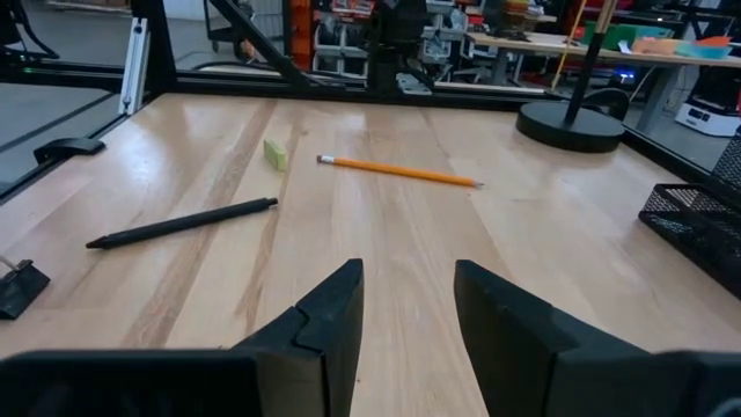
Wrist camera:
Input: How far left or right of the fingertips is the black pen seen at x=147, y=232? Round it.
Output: Left 19 cm.
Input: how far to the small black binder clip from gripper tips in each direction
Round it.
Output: Left 23 cm, down 7 cm, forward 10 cm.
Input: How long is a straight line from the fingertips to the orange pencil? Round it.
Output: 32 cm.
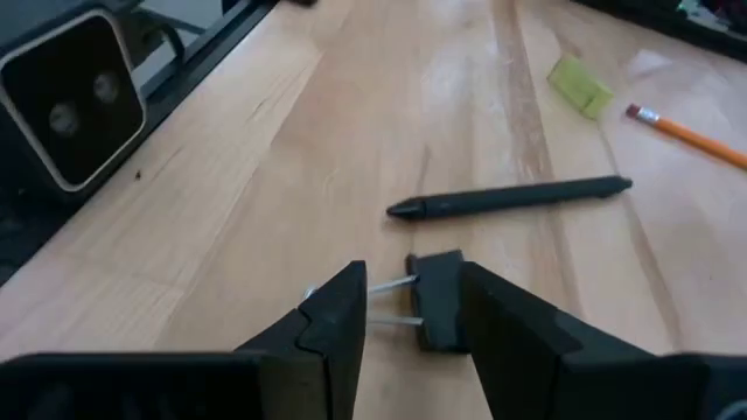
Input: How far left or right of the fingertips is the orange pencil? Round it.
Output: Right 23 cm.
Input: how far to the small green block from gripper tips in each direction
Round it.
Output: Right 13 cm, up 4 cm, forward 17 cm.
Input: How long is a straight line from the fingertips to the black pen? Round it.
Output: 7 cm.
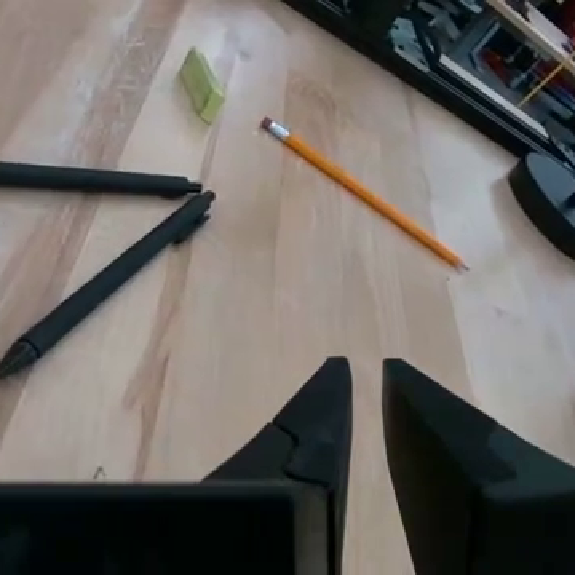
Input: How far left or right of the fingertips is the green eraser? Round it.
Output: Left 8 cm.
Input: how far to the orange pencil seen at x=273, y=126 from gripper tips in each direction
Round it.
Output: Left 4 cm, up 4 cm, forward 28 cm.
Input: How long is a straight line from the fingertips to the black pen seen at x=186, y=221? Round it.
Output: 17 cm.
